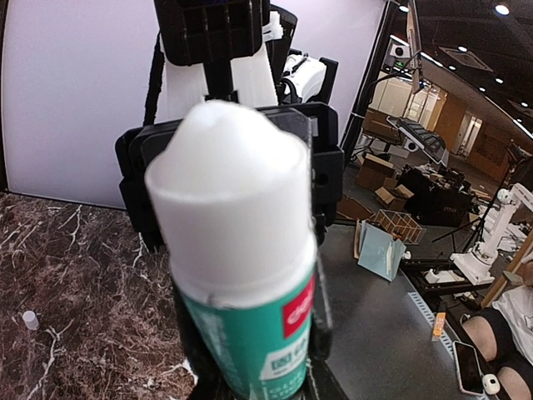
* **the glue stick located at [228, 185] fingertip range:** 3.3 in.
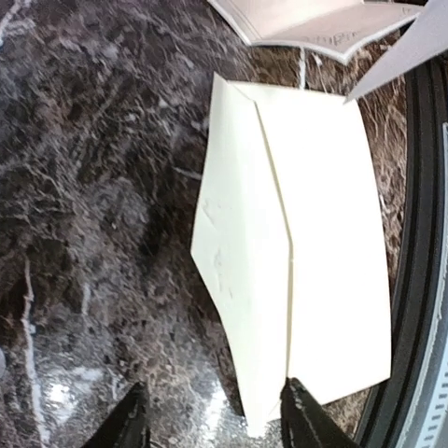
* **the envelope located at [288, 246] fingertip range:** 4.6 in.
